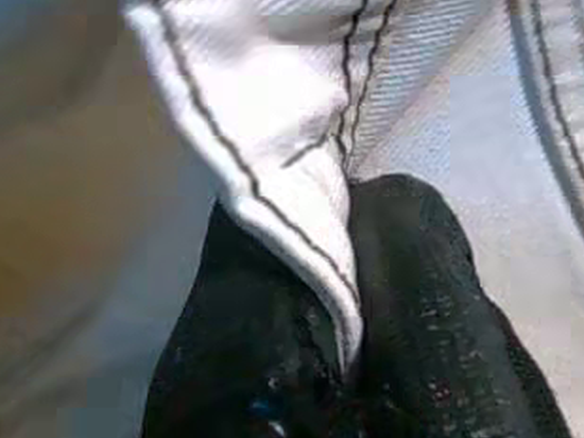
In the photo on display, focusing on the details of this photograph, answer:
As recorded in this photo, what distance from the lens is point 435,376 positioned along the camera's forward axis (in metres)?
0.06

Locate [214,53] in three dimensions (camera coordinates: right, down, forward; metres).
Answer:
(-0.007, -0.015, 0.068)

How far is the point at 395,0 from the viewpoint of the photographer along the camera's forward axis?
80 mm

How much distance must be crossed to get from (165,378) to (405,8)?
0.157ft

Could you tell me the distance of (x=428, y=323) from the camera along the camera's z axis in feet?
0.22

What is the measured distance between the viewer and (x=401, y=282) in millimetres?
69

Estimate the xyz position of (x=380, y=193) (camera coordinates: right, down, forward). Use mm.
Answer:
(9, -3, 74)

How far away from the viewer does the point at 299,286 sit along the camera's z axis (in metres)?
0.07

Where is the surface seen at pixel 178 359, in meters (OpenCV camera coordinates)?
(-0.009, 0.012, 0.064)

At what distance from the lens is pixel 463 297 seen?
0.221ft

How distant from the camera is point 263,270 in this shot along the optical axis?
66 millimetres

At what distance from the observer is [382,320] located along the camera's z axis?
68 mm

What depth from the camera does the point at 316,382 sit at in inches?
2.47
